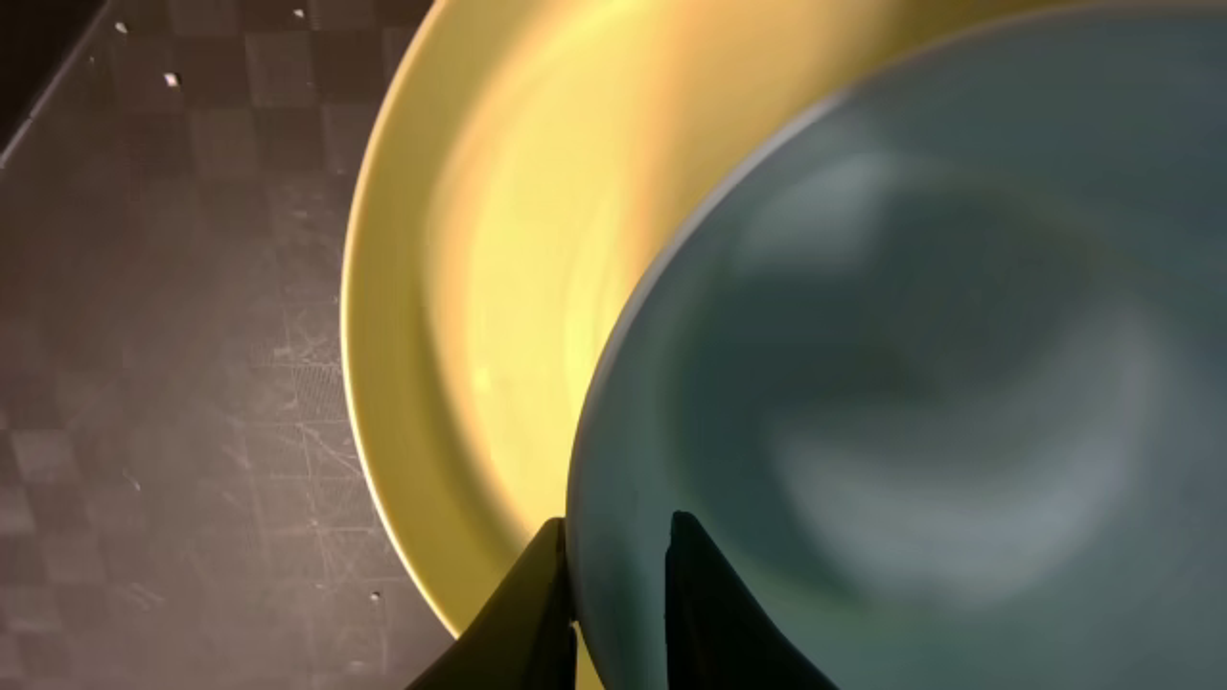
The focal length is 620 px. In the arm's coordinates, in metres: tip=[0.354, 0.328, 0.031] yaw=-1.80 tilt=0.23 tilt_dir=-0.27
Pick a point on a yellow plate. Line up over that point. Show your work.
Yellow plate: pixel (578, 108)
Where the gripper would land: (606, 570)
Gap right in the image: about -0.004 m
Gap up in the image: about 0.071 m
Image right, in the arm's axes = (cos(yaw), sin(yaw)) = (cos(-1.80), sin(-1.80)) = (-0.227, -0.974)
Image up, in the arm's axes = (-sin(yaw), cos(yaw)) = (0.974, -0.227)
Move = gap right * image right + gap up * image up = -0.004 * (-0.227, -0.974) + 0.071 * (0.974, -0.227) = (0.070, -0.012) m
New position = tip + move = (0.354, 0.328) + (0.070, -0.012) = (0.424, 0.316) m
Length of the move = sqrt(0.070^2 + (-0.012)^2) = 0.071 m
Lined up to begin with (within 0.02 m)? 0.071 >= 0.02, so no
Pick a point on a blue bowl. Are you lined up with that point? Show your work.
Blue bowl: pixel (909, 384)
Where the gripper would land: (606, 570)
Gap right in the image: about 0.056 m
Gap up in the image: about 0.023 m
Image right, in the arm's axes = (cos(yaw), sin(yaw)) = (cos(-1.80), sin(-1.80)) = (-0.227, -0.974)
Image up, in the arm's axes = (-sin(yaw), cos(yaw)) = (0.974, -0.227)
Move = gap right * image right + gap up * image up = 0.056 * (-0.227, -0.974) + 0.023 * (0.974, -0.227) = (0.010, -0.060) m
New position = tip + move = (0.354, 0.328) + (0.010, -0.060) = (0.364, 0.268) m
Length of the move = sqrt(0.010^2 + (-0.060)^2) = 0.061 m
Lined up (within 0.02 m)? 0.061 >= 0.02, so no
